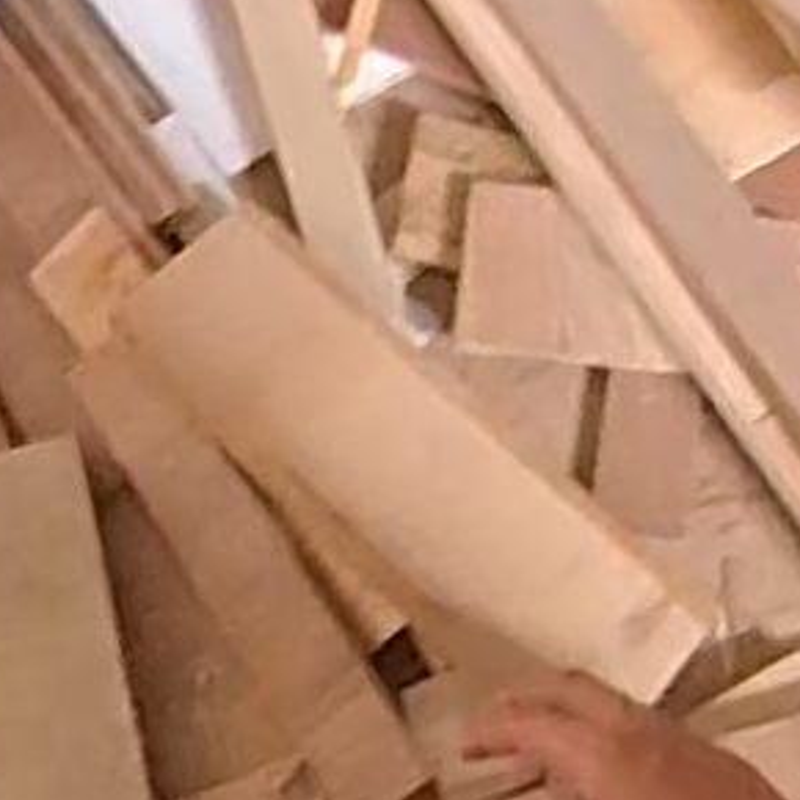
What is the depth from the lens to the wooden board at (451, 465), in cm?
72.8
